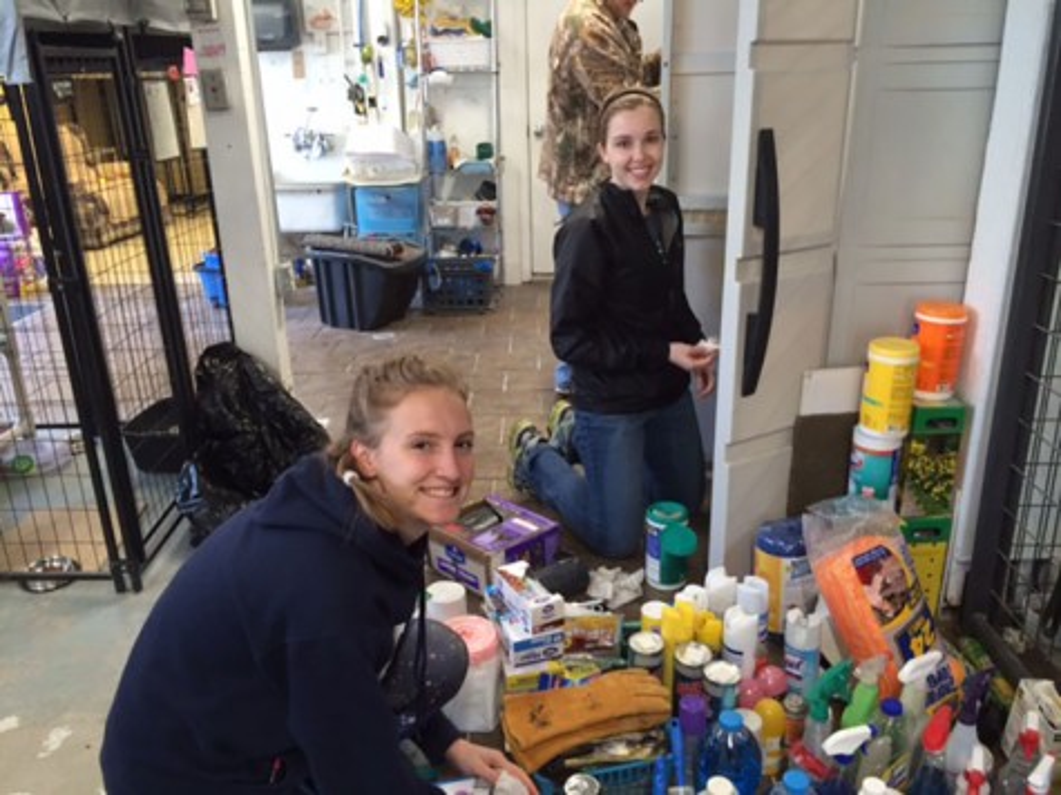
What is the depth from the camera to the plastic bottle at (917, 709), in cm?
166.4
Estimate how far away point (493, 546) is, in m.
2.418
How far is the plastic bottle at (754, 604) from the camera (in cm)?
186.7
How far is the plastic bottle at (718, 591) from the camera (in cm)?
192.3
